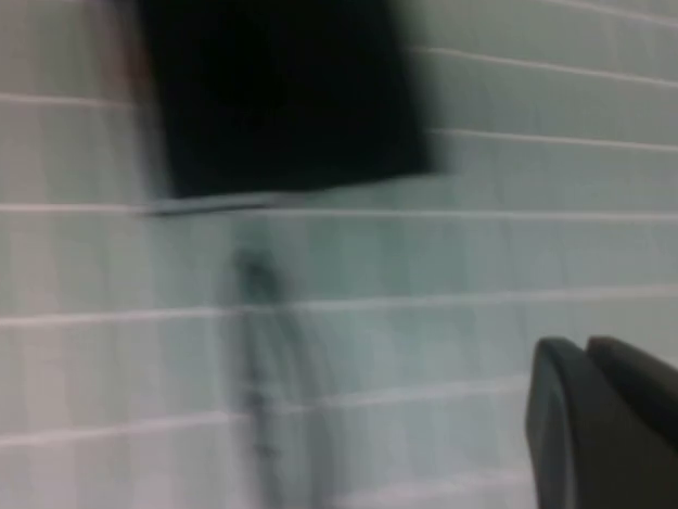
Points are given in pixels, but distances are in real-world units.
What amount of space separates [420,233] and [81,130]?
18.8 centimetres

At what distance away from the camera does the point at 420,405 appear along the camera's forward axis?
1.189 ft

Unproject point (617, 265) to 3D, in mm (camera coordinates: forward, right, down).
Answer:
(455, 191, 8)

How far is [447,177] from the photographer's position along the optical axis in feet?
1.308

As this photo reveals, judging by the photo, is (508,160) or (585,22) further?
(585,22)

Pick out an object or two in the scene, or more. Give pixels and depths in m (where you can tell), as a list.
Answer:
- blurred glasses (258,355)
- case (280,93): 0.316 m

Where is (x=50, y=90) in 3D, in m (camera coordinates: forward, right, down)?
(0.298, -0.129, -0.073)

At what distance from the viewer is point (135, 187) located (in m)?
0.309

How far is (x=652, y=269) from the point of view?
470mm

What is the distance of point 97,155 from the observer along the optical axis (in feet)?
0.996

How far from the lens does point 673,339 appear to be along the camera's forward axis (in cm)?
46.7

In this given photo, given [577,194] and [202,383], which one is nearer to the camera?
[202,383]

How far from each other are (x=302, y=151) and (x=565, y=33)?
0.259 m

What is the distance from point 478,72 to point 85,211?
25.9 centimetres

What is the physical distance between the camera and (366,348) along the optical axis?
1.158 feet

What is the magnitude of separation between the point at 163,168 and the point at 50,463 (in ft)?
0.437

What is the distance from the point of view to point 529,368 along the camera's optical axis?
40.3cm

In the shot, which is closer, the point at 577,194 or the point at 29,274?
the point at 29,274
